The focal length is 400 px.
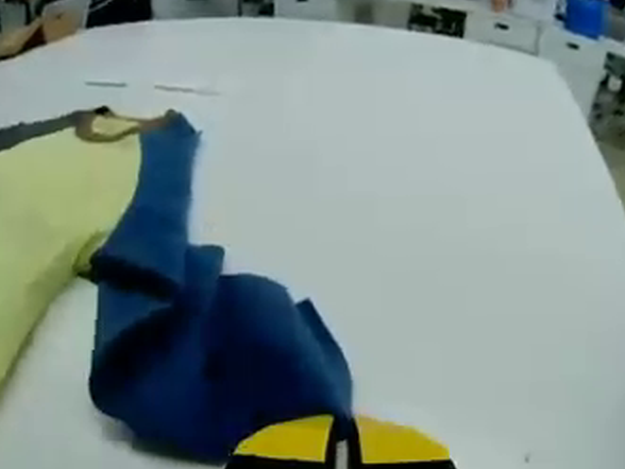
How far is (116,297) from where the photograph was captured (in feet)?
0.545

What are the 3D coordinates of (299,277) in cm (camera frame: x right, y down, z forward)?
(-0.7, 2.3, 21.1)

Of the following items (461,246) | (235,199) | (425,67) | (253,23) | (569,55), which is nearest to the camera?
(461,246)

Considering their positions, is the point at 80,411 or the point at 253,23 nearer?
the point at 80,411

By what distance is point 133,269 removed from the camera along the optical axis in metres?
0.178

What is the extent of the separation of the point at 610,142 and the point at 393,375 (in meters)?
2.880

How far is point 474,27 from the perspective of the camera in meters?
1.788

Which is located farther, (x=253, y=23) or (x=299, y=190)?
(x=253, y=23)

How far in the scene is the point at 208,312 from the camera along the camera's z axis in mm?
152

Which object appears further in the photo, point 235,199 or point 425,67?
point 425,67

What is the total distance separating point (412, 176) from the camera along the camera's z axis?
11.56 inches

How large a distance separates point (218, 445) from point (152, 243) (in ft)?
0.377

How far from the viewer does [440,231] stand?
24.1 cm

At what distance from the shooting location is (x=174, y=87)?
48.1 cm

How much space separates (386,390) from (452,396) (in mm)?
29

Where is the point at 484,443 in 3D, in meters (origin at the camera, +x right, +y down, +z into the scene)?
(0.067, 0.084, 0.133)

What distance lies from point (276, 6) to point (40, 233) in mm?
2429

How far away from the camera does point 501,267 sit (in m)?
0.216

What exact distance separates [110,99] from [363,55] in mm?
396

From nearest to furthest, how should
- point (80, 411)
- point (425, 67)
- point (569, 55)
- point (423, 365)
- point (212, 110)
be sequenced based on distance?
point (80, 411), point (423, 365), point (212, 110), point (425, 67), point (569, 55)

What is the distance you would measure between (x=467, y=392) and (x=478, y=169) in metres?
0.209

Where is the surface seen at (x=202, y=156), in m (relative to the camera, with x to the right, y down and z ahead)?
(-0.092, -0.065, 0.322)

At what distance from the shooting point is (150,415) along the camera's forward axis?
0.126 metres
